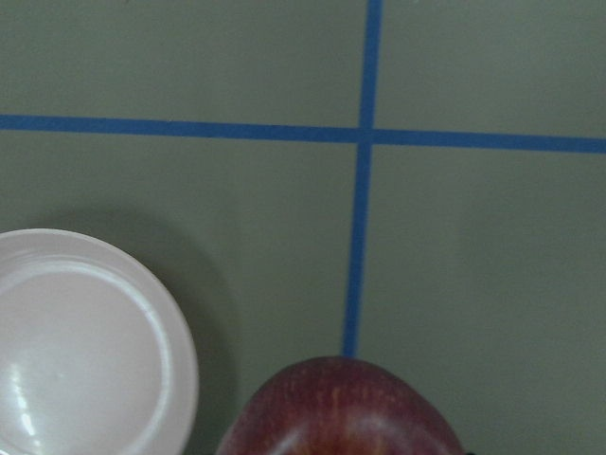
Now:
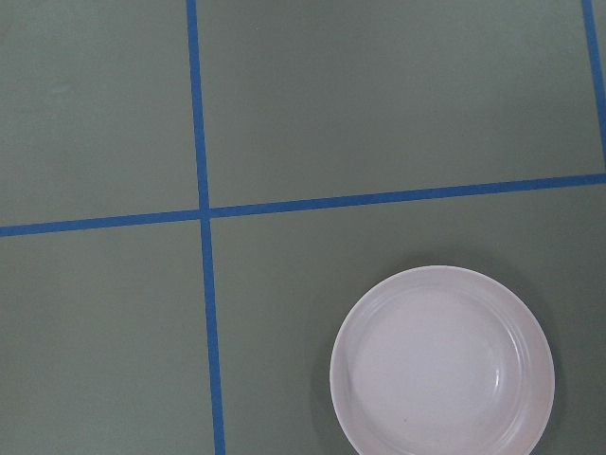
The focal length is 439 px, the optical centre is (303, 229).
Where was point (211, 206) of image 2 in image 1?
out of view
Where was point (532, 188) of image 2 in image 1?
[257, 130]
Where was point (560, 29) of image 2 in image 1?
out of view
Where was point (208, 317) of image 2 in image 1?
out of view
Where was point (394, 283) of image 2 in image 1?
[14, 244]
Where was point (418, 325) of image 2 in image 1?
[60, 308]
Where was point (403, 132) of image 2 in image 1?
[82, 20]
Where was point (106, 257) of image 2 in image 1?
out of view
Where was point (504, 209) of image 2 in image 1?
[211, 155]
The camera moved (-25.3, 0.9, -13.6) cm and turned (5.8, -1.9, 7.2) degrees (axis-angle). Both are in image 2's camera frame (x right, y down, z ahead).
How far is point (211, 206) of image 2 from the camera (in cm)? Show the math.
Match in image 1: out of view, so can't triangulate
Depth by eye ≈ 44.8 cm
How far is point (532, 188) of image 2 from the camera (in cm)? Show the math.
Match in image 1: (257, 130)
Lens distortion: small
Without the rotation = (257, 130) rotated by (-5.8, 1.9, -7.2) degrees = (263, 181)
Disparity in x = 263 − 532 = -269 px
Pixels from centre = 263 − 303 = -40 px
Depth = (focal length × move right − pixels from centre × move ahead) ÷ disparity = (439 × (-25.3) − (-40) × (-13.6)) ÷ (-269) = (-11106.7 − 544) ÷ (-269) = -11650.7 ÷ (-269) = 43.3 cm
